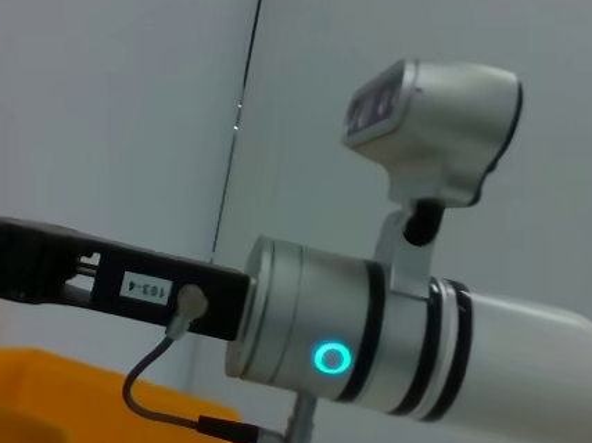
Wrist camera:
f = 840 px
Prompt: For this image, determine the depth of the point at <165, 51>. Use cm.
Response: 73.7 cm

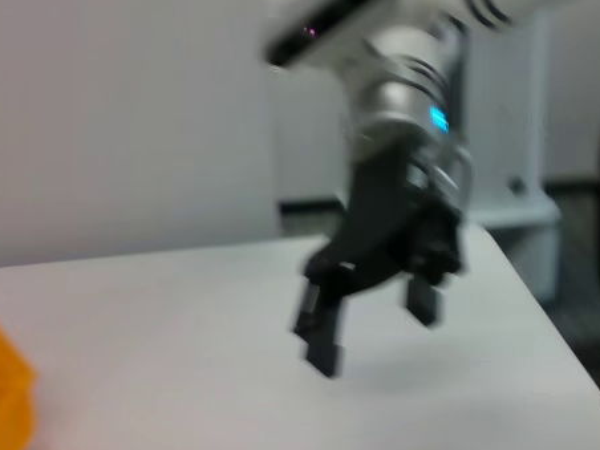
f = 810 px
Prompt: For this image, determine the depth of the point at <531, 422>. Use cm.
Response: 52.1 cm

